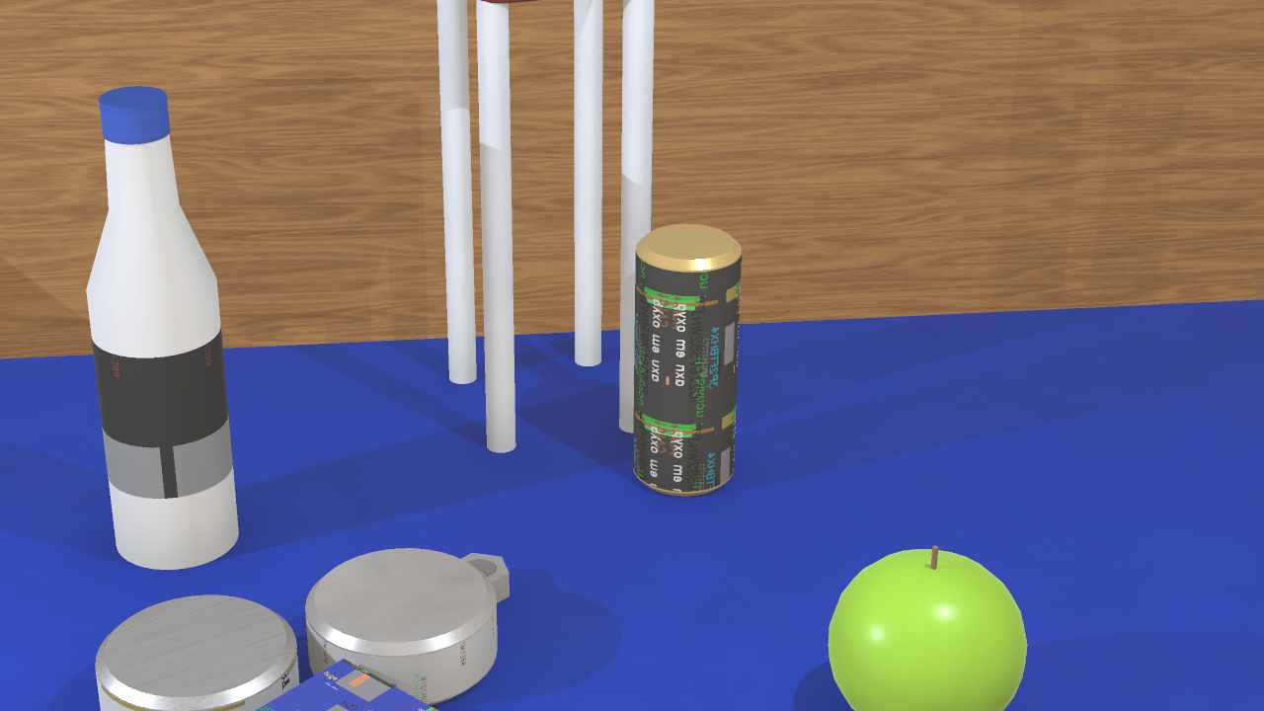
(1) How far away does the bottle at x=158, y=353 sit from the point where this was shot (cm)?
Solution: 95.7cm.
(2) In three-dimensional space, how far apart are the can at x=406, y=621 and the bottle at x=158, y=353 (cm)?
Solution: 17.5cm.
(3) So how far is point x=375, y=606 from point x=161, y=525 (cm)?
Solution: 14.1cm.
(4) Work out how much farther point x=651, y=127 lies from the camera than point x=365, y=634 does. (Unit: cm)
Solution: 16.5cm.
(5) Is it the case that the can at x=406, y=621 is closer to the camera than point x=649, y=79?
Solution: Yes.
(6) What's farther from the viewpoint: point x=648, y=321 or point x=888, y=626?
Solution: Point x=648, y=321.
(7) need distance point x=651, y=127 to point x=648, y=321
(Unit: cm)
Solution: 10.3cm.
